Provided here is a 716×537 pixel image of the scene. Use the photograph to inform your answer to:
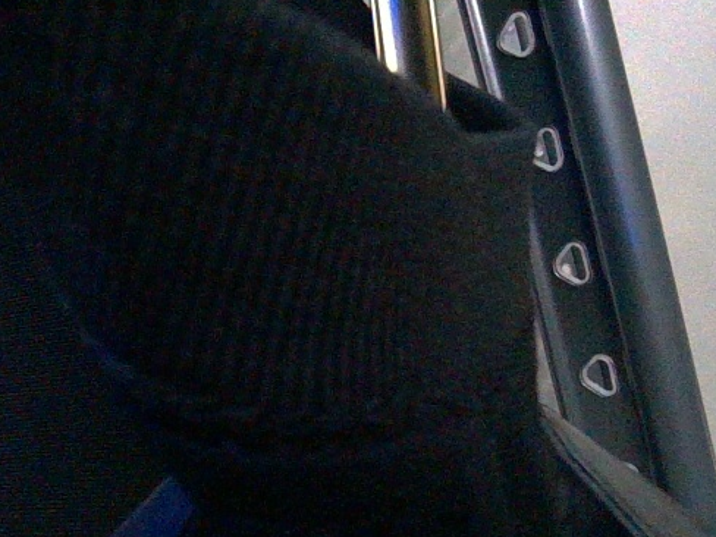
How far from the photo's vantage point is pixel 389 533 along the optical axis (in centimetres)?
6.2

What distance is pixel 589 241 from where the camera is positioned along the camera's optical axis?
0.259m

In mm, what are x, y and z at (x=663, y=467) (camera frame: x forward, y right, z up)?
(251, 130, -85)

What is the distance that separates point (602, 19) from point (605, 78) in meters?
0.023

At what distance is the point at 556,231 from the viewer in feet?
0.867

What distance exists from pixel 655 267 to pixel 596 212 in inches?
1.26

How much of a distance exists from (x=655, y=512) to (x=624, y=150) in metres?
0.196

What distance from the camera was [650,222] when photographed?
0.241m

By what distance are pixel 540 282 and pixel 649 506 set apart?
20.8cm

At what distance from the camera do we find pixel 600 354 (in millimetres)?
262

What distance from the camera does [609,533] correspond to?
0.071 metres

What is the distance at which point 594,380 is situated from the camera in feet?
0.872

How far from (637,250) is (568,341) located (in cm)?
5.2

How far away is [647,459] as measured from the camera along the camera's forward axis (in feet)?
0.852

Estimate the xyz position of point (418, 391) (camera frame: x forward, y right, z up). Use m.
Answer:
(0.062, 0.006, -0.013)

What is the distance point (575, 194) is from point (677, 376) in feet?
0.280

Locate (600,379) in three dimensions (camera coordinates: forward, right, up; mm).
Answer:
(265, 109, -50)

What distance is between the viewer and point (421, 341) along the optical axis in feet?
0.207
